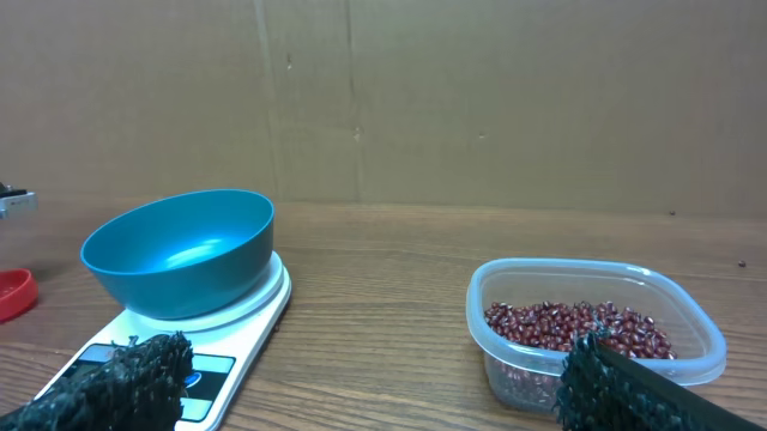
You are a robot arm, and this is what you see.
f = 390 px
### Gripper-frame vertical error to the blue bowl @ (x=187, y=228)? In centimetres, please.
Down: 12.5 cm.

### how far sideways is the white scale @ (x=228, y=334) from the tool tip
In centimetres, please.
Left: 13.5 cm.

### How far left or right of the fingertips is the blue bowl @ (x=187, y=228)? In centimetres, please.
Left: 21.9 cm.

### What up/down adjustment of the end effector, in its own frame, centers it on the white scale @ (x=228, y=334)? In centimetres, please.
Down: 16.8 cm.

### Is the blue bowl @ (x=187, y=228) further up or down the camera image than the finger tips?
Up.

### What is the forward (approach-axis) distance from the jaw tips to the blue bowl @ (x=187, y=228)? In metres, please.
0.318 m.

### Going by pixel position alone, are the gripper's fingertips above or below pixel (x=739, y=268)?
Below.

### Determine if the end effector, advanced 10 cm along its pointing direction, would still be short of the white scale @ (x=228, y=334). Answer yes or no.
Yes.

